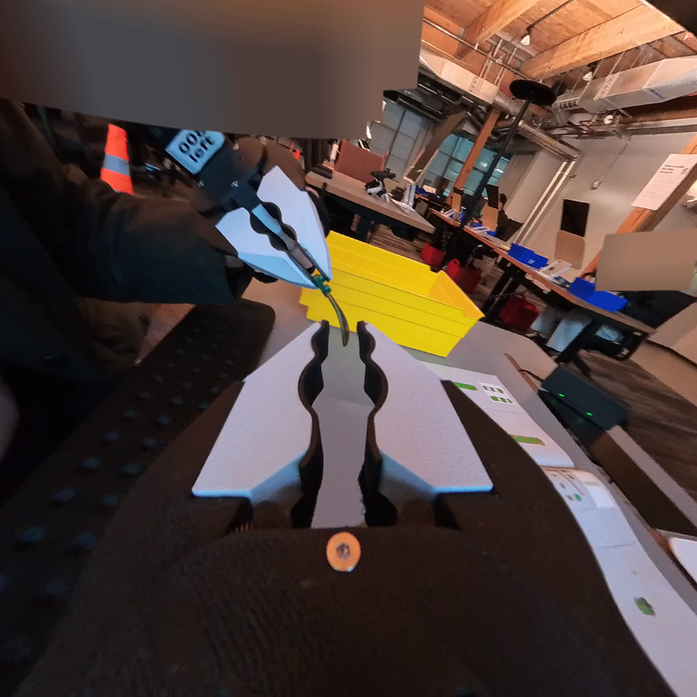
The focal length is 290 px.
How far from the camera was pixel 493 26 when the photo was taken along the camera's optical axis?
4.124 meters

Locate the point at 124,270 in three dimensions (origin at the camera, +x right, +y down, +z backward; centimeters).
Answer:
(-23.9, -8.3, -31.2)

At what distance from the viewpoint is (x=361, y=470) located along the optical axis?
280 mm

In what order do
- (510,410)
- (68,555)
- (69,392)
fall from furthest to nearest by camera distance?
(510,410) > (69,392) > (68,555)

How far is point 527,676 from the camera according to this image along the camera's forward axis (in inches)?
1.50

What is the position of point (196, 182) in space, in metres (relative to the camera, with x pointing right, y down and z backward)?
(-0.125, -0.137, -0.241)

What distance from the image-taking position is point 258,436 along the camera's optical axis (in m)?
0.076

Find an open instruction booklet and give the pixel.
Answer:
[528, 445]

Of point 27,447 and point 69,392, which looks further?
point 69,392

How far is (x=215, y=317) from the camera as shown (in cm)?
36.3

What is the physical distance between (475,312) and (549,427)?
217mm

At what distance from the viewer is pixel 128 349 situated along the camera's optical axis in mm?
406

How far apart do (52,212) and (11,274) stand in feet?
0.274

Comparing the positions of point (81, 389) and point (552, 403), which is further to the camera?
point (552, 403)

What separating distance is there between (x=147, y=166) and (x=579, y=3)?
18.426 feet

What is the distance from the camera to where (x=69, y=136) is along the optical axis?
174.6cm

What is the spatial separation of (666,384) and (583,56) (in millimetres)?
4568

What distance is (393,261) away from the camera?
62.6 centimetres
